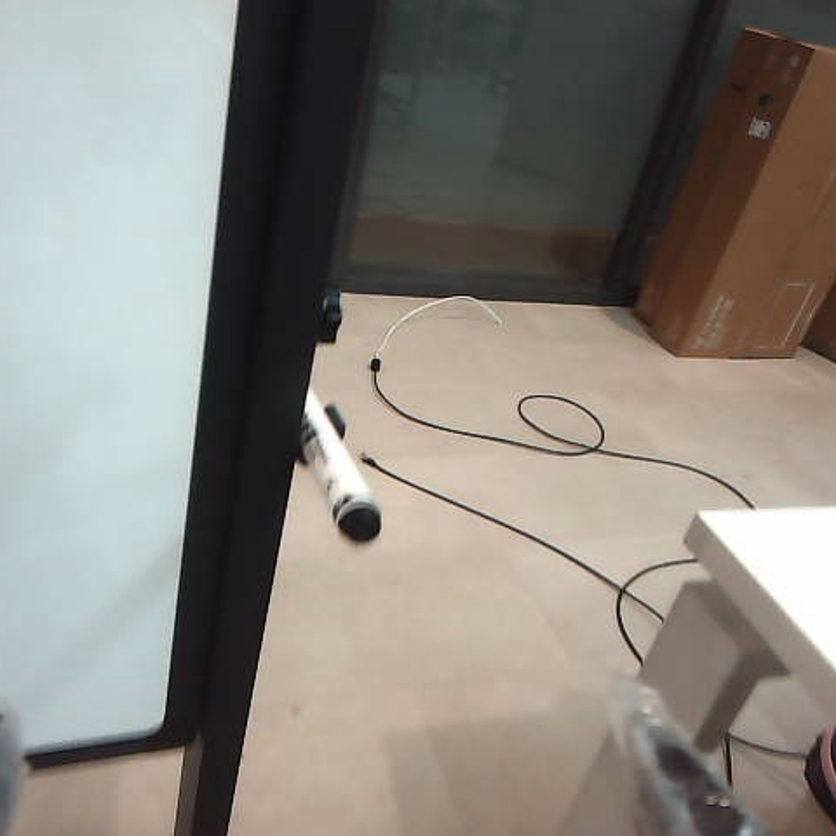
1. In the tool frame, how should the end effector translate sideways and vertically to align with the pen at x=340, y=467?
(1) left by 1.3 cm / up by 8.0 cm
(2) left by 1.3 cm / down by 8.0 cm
2
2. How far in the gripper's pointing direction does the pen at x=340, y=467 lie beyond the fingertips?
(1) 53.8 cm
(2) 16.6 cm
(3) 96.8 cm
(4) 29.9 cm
2
